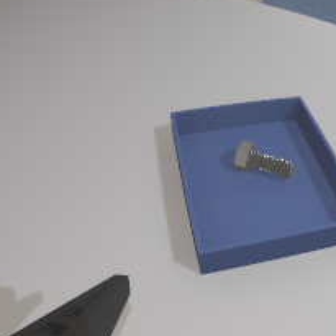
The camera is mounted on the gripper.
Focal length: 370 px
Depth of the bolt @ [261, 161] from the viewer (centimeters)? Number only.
32.8
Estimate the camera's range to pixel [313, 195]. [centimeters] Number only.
31.4
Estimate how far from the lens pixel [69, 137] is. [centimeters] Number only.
41.9
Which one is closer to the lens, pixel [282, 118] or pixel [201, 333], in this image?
pixel [201, 333]
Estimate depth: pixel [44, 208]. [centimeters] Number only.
34.9
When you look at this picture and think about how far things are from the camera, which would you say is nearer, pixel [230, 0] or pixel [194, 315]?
pixel [194, 315]
